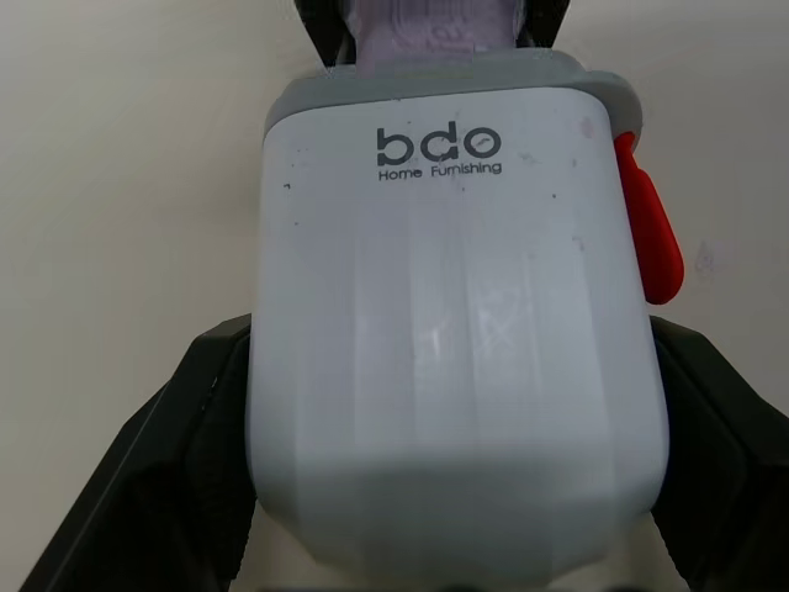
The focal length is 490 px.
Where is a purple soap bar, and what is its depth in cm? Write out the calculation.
Position in the image: (392, 30)
Endpoints: (354, 36), (515, 36)
Apparent size = 515 − 354 = 161 px
Real size ≈ 3.3 cm
Depth = focal length × real size ÷ apparent size = 490 × 3.3 ÷ 161 = 10.0 cm
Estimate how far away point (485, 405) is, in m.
0.062
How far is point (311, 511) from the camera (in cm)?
6.3
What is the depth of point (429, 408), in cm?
6.2
